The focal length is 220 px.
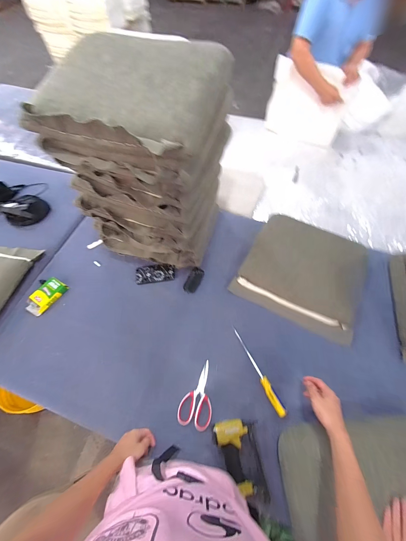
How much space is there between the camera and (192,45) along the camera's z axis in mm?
584

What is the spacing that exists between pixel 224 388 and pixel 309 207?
110.1 cm

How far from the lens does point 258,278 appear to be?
887mm

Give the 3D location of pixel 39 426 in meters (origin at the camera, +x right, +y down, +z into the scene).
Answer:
(-1.001, 0.956, 1.375)

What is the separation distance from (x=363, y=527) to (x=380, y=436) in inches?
11.15

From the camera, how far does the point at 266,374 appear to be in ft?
2.461

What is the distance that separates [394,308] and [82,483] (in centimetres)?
108.0

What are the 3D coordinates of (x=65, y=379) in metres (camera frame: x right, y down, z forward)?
(-0.461, 0.364, 0.751)

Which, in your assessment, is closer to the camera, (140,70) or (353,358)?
(140,70)

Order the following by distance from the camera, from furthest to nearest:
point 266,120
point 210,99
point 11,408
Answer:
point 266,120, point 11,408, point 210,99

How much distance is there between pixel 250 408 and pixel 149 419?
0.328 meters

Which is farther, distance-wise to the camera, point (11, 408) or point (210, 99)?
point (11, 408)

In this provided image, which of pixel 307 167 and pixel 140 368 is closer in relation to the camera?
pixel 140 368

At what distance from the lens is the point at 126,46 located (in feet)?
1.877

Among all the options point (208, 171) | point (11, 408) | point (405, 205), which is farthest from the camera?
point (405, 205)

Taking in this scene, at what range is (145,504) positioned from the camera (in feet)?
0.974

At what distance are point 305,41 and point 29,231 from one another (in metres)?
1.950

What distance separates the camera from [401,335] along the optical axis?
0.797 metres

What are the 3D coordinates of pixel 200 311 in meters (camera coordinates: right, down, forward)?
(-0.009, 0.154, 0.849)

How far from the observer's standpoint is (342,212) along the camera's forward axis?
4.196 ft

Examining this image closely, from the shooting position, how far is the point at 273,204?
132.0 centimetres

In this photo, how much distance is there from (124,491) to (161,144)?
2.397 ft

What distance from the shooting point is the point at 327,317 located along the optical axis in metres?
0.816
